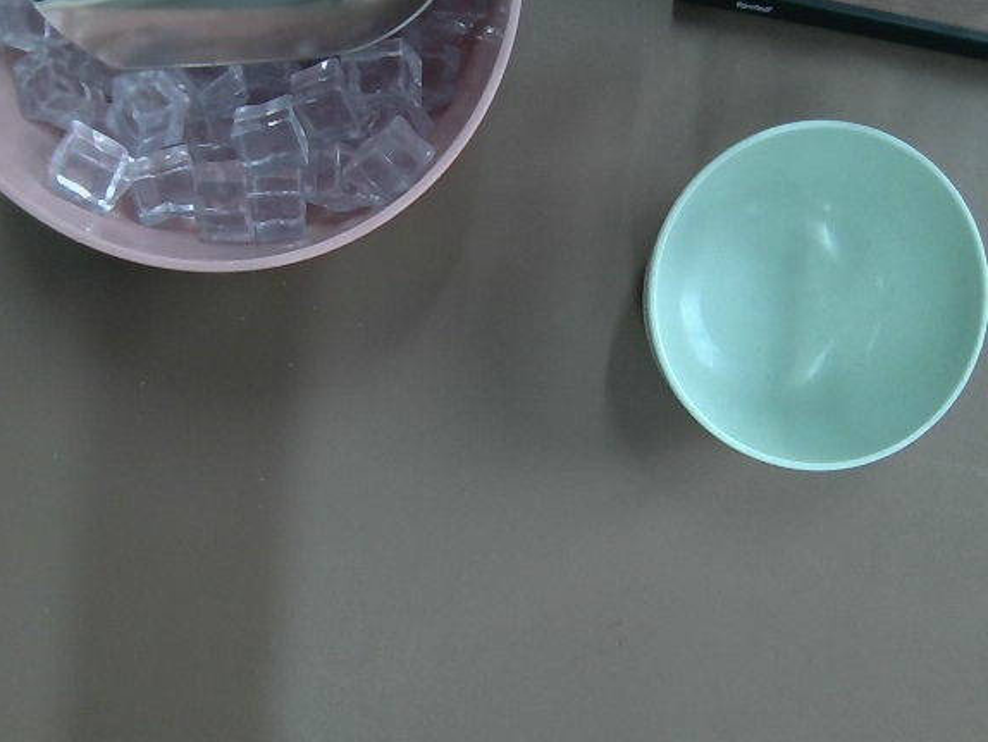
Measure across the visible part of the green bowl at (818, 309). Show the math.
True span ≈ 13.5 cm
Edges: (816, 121), (816, 469)
Apparent span = 469 − 121 = 348 px
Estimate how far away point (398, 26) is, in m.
0.265
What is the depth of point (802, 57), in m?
0.363
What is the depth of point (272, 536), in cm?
35.5
